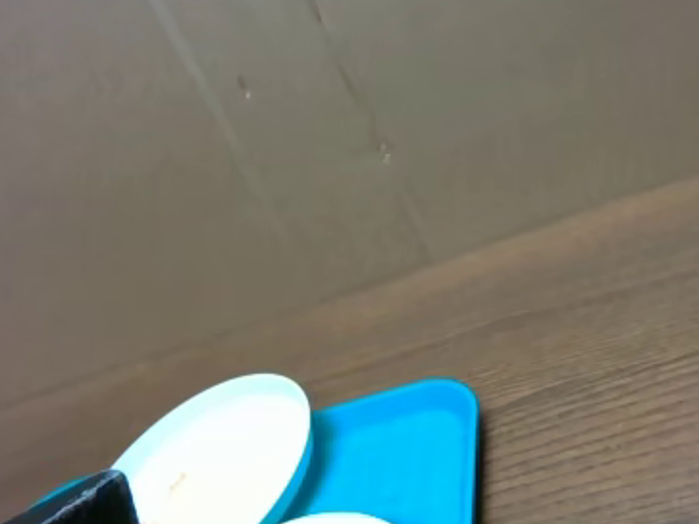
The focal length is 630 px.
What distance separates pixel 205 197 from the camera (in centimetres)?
66.8

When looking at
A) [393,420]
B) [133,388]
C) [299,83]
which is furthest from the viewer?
[133,388]

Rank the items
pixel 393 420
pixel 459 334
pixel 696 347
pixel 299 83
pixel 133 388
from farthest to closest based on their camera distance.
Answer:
pixel 133 388, pixel 299 83, pixel 459 334, pixel 393 420, pixel 696 347

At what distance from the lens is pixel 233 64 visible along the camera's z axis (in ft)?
1.947

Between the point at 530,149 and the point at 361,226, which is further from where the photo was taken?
the point at 361,226

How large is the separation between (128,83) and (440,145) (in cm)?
30.5

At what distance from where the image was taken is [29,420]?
0.780m

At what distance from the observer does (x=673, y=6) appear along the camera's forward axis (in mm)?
472

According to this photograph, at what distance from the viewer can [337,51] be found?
562 millimetres

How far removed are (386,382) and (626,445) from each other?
0.671 ft

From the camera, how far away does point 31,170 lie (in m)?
0.708

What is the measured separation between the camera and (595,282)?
0.457 metres

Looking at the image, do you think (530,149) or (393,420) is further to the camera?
(530,149)

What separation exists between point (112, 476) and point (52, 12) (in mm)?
630

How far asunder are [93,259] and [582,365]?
1.864ft

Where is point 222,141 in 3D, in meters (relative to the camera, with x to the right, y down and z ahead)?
(-0.121, -0.117, 0.633)

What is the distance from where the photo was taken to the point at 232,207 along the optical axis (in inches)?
26.15

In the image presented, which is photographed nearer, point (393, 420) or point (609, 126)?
point (393, 420)

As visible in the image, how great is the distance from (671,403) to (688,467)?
1.84 inches

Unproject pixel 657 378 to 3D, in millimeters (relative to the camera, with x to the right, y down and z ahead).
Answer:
(179, 68, 341)

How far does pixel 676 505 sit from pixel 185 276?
0.568 m

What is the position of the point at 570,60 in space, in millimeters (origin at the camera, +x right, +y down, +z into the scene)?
(188, -171, 512)

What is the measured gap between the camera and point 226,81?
604 mm
